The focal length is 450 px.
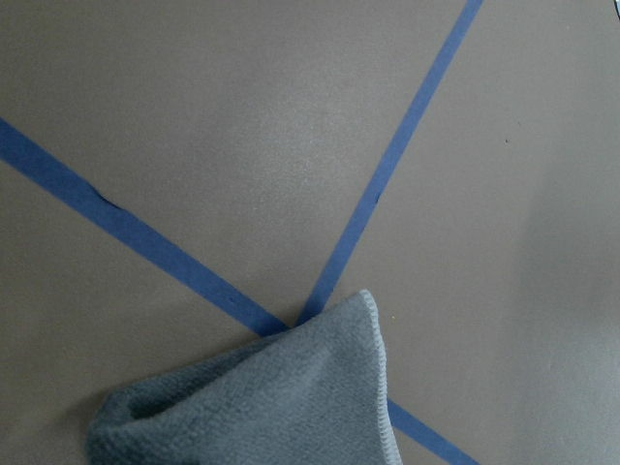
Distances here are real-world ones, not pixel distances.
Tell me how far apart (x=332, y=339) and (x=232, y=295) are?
0.166 feet

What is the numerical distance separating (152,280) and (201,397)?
0.151ft

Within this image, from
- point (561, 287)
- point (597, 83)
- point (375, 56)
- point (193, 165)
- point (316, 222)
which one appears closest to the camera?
point (193, 165)

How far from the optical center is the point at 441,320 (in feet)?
0.834

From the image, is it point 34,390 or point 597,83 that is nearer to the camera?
point 34,390

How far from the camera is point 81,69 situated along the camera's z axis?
15.1 centimetres

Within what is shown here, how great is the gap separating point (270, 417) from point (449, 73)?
211mm

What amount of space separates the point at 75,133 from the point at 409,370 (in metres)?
0.190

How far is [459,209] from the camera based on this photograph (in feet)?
0.869

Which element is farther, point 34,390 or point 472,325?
point 472,325

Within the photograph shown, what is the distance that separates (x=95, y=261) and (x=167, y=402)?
5.7 cm

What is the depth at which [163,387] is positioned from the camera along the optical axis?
16.3 cm

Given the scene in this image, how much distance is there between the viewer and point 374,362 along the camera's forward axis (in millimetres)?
213

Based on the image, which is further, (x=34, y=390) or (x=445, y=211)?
(x=445, y=211)

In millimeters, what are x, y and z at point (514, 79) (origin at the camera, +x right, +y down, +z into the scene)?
(137, -103, 301)

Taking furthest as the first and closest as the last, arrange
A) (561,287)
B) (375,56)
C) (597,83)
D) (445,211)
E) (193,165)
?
(597,83)
(561,287)
(445,211)
(375,56)
(193,165)

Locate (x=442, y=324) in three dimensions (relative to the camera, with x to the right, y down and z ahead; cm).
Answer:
(7.5, 5.1, 25.5)

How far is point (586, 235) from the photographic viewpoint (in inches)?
13.97

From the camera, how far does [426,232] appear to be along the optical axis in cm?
24.9

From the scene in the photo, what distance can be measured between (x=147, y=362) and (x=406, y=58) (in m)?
0.195

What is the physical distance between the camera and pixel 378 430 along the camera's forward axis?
22.0cm

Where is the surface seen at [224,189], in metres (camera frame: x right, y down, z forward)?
(-0.034, -0.018, 0.180)

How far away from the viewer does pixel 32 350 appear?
14.2cm
